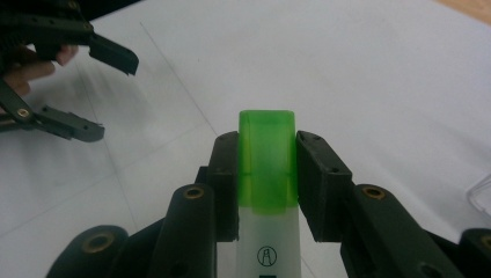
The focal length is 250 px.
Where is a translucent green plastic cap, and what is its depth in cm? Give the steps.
Pixel: (266, 126)
Edges: (268, 111), (268, 213)
Apparent span = 213 - 111 = 102 px
True span ~ 3.7 cm
Depth = focal length * true span / apparent span = 250 * 3.7 / 102 = 9.1 cm
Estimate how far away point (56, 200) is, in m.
0.208
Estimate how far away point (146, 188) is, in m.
0.207
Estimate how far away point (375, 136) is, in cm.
20.9
